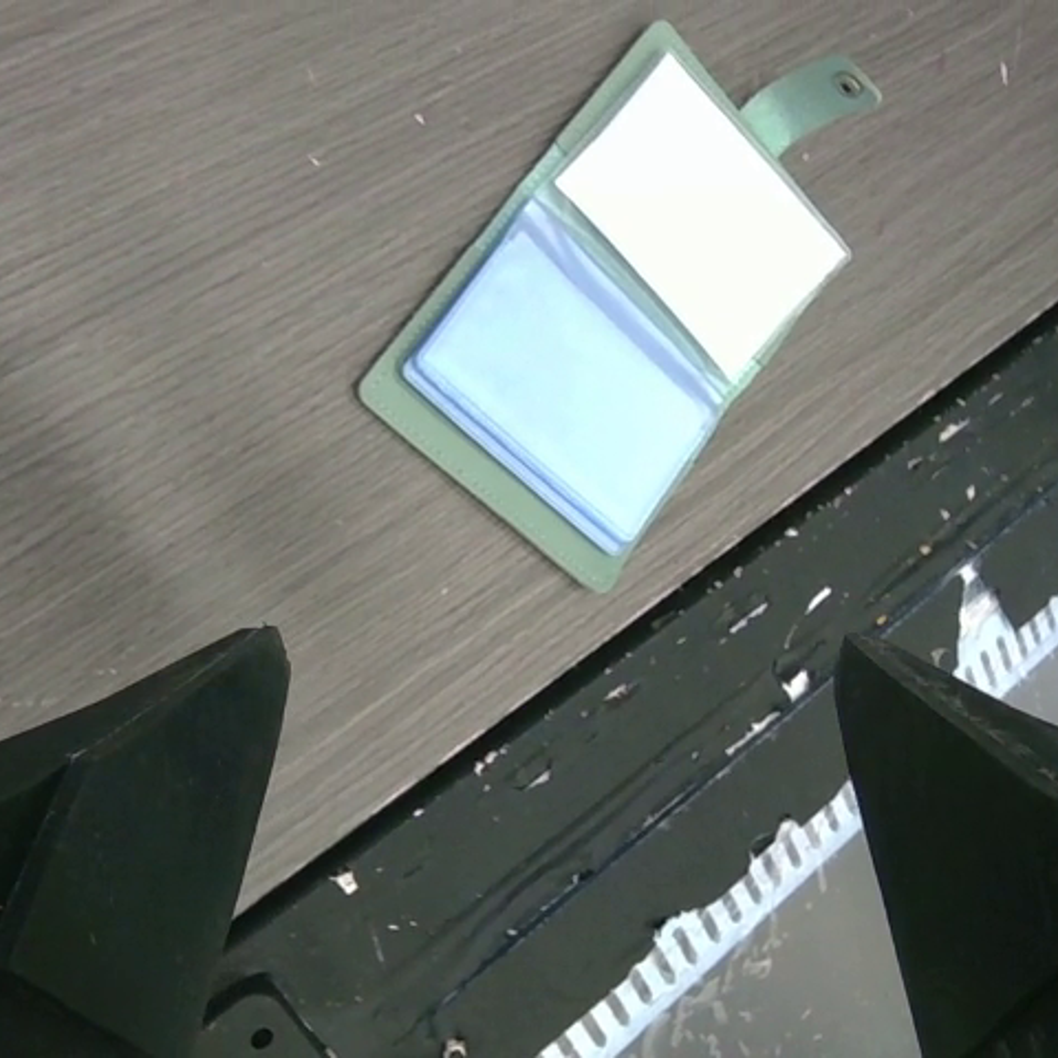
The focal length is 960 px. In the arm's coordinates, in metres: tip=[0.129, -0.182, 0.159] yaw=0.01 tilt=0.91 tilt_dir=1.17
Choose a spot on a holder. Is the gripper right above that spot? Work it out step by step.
Holder: at (499, 501)
Going straight down, the gripper lands at: (336, 566)
Gap right in the image ≈ 0.050 m
Gap up in the image ≈ 0.018 m
Image right, in the arm's axes = (cos(yaw), sin(yaw)) = (cos(0.01), sin(0.01)) = (1.000, 0.010)
Image up, in the arm's axes = (-sin(yaw), cos(yaw)) = (-0.010, 1.000)
Move = gap right · image right + gap up · image up = 0.050 · (1.000, 0.010) + 0.018 · (-0.010, 1.000) = (0.050, 0.018) m
Goal = tip + move = (0.129, -0.182) + (0.050, 0.018) = (0.179, -0.164) m
Length of the move = √(0.050² + 0.018²) = 0.053 m
Lined up (within 0.02 m)? 0.053 ≥ 0.02, so no
